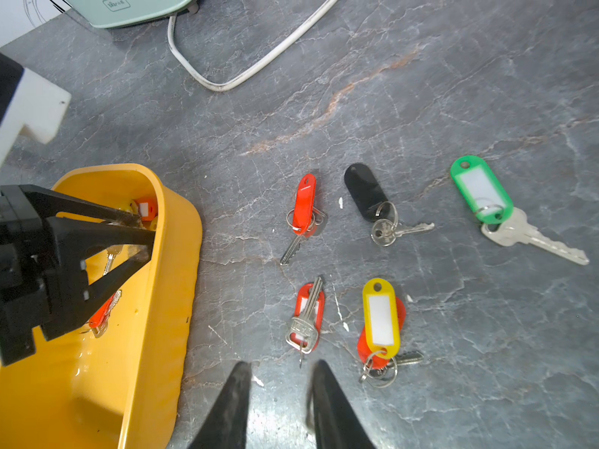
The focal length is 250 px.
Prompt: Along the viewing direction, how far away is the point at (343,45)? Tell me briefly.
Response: The distance between the lens and the point at (343,45) is 23.9 centimeters.

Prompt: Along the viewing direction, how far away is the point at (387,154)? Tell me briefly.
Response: The distance between the lens and the point at (387,154) is 20.7 centimeters.

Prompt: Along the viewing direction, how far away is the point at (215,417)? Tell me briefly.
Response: The distance between the lens and the point at (215,417) is 6.5 centimeters.

